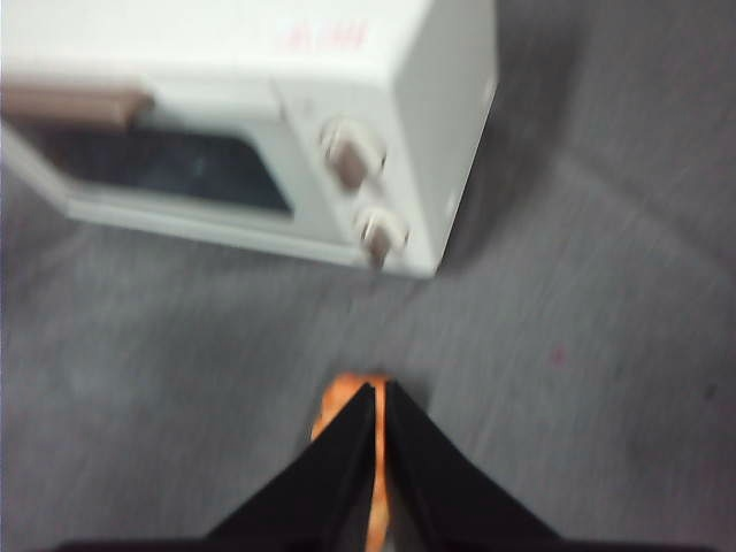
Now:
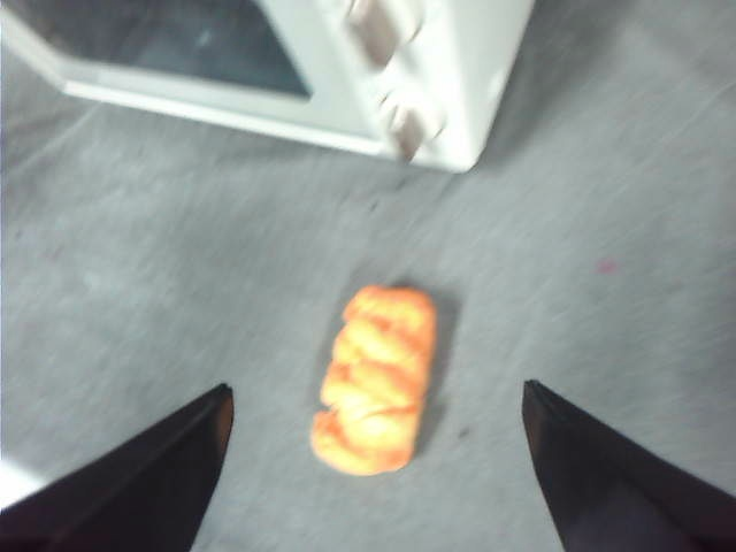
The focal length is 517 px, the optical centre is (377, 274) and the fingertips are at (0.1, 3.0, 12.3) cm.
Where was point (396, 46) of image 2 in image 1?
[365, 175]
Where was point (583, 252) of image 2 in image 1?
[536, 345]
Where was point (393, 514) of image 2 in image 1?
out of view
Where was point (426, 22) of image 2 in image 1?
[388, 159]
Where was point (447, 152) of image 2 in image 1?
[412, 259]
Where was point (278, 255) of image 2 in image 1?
[260, 354]
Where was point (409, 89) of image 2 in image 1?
[378, 208]
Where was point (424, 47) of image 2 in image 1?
[388, 177]
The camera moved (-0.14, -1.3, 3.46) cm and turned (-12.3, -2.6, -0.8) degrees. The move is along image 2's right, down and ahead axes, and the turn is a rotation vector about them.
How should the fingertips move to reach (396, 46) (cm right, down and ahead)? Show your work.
Match in image 1: (365, 175)
Lens distortion: small
Without the rotation = (365, 175) rotated by (12.3, 2.6, 0.8) degrees = (391, 53)
Shift in y = 53 − 46 = 7 px, too small to triangulate
Depth ≈ 23.4 cm
Right of the camera = (x − centre x) × depth ÷ focal length = (396 − 377) × 23.4 ÷ 517 = 0.9 cm
Down from the camera = (y − centre y) × depth ÷ focal length = (46 − 274) × 23.4 ÷ 517 = -10.3 cm
Offset = (right, down, depth) − fingertips = (0.9, -10.3, 23.4) − (0.1, 3.0, 12.3) = (0.8, -13.3, 11.1) cm
Between the fingers? no
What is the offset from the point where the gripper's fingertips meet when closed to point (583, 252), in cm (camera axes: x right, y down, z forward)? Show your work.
Match in image 1: (536, 345)
Lens distortion: small
Without the rotation = (536, 345) rotated by (12.3, 2.6, 0.8) degrees = (561, 236)
Shift in x = 561 − 583 = -22 px
Pixels from centre = 561 − 377 = 184 px
Depth = (focal length × move right − pixels from centre × move ahead) ÷ shift = (517 × (-0.14) − 184 × 3.46) ÷ (-22) = (-72.38 − 636.64) ÷ (-22) = -709.02 ÷ (-22) = 32.2 cm
Right of the camera = (x − centre x) × depth ÷ focal length = (583 − 377) × 32.2 ÷ 517 = 12.8 cm
Down from the camera = (y − centre y) × depth ÷ focal length = (252 − 274) × 32.2 ÷ 517 = -1.4 cm
Offset = (right, down, depth) − fingertips = (12.8, -1.4, 32.2) − (0.1, 3.0, 12.3) = (12.7, -4.4, 19.9) cm
Between the fingers? no
